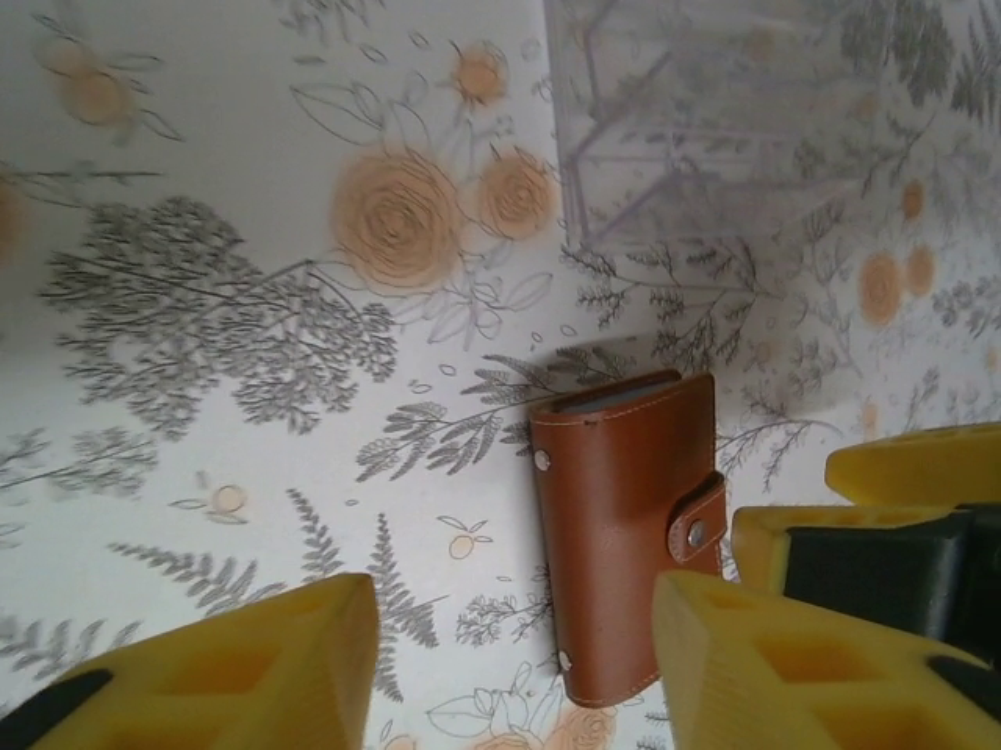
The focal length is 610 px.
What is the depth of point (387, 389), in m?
0.182
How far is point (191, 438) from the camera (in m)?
0.156
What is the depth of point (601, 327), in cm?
22.2
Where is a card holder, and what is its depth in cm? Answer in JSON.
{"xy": [631, 485], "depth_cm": 19.7}
